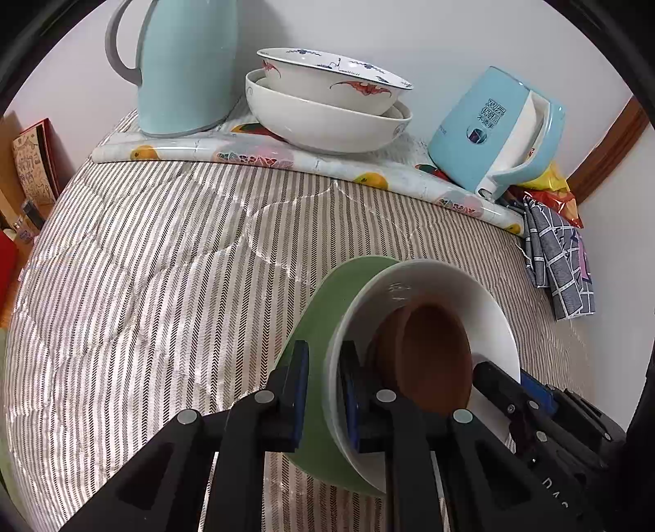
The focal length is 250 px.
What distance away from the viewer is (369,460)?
0.271ft

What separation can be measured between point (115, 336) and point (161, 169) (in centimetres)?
17.0

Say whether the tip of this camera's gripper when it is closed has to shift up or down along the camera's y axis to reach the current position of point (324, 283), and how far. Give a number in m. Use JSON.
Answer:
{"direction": "up", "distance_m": 0.036}

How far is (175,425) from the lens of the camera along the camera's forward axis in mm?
61

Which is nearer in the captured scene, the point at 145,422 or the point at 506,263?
the point at 145,422

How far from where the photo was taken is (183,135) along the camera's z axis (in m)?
0.221

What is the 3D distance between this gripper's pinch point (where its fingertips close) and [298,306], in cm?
5.4

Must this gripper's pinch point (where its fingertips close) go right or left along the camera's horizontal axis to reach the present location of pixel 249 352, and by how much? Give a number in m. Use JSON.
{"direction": "left", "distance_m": 0.048}

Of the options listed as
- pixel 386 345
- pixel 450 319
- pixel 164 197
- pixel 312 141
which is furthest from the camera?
pixel 312 141

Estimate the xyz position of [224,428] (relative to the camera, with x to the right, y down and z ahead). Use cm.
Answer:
(-3.3, 4.7, 6.9)

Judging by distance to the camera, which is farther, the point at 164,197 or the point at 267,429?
the point at 164,197

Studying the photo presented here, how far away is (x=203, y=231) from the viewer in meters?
0.184

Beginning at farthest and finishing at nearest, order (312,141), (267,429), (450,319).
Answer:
1. (312,141)
2. (450,319)
3. (267,429)

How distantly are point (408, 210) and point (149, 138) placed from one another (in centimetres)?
31.3

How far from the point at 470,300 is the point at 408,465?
0.383 feet

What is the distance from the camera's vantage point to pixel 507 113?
0.198m

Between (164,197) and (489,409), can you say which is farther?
(164,197)

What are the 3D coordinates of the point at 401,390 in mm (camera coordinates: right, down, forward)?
(32, 43, 93)

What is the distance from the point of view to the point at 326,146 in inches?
8.58

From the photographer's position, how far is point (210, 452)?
0.206 feet

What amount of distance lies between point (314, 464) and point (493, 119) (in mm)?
395

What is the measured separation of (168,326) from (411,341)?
0.154 metres

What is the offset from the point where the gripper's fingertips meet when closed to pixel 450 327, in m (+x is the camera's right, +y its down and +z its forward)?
(0.074, -0.011, 0.001)

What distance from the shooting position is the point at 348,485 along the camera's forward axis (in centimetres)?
10.2

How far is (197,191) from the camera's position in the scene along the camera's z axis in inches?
7.84

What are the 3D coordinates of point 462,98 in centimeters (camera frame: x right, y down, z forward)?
(20.0, -26.9, 24.4)

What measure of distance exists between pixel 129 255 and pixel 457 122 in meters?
0.413
